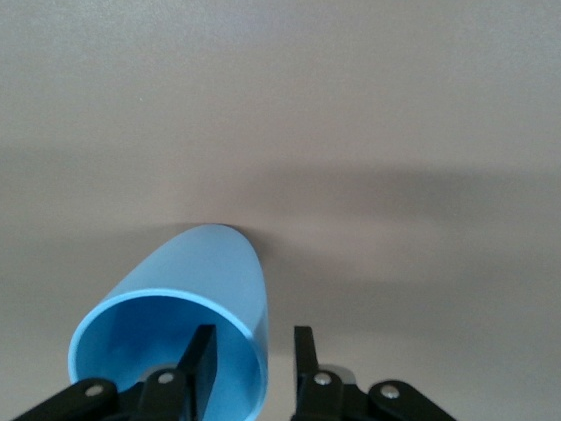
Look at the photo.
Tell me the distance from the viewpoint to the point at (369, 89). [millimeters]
211 mm

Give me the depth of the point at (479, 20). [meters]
0.200 m

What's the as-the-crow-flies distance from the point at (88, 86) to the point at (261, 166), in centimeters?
10.6 cm

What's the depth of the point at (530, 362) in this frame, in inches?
10.4 in

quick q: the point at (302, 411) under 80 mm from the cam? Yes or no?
no

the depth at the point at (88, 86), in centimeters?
21.5 cm

